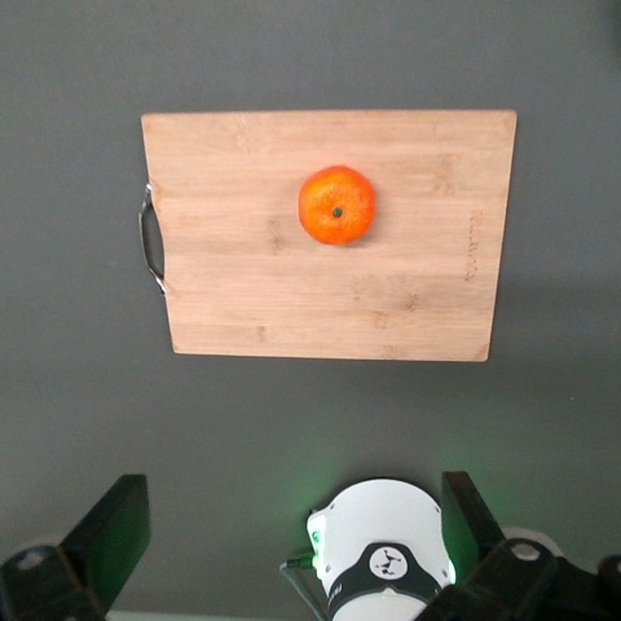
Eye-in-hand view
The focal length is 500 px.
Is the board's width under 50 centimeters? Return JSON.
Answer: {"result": true}
